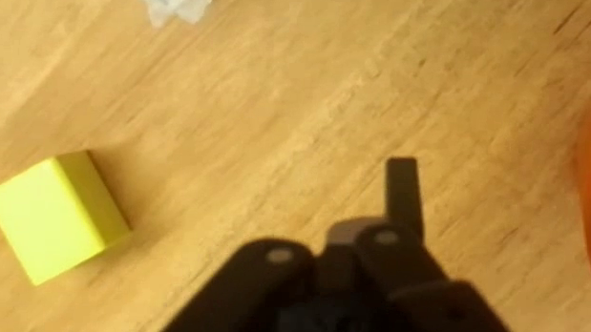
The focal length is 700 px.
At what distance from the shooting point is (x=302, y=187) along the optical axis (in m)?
0.242

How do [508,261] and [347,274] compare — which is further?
[508,261]

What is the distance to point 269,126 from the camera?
9.47 inches

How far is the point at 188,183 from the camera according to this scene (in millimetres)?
252

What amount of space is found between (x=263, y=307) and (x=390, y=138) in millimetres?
133

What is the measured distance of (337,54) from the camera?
23.0 centimetres

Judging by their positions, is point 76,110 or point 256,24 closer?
point 256,24

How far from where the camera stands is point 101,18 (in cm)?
24.7

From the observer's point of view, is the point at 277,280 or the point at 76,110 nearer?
the point at 277,280

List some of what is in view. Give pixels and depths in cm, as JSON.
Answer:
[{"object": "yellow block", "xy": [56, 217], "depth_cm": 23.5}]

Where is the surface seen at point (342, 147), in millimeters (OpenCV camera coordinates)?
(16, -6, 236)

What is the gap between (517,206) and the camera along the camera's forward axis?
0.739 ft

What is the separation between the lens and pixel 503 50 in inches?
8.51

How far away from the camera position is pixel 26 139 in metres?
0.263

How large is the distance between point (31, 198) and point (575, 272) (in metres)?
0.177

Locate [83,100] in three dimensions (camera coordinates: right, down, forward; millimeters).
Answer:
(-73, -23, 255)

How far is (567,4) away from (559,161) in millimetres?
51

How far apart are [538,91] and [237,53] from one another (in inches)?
3.95
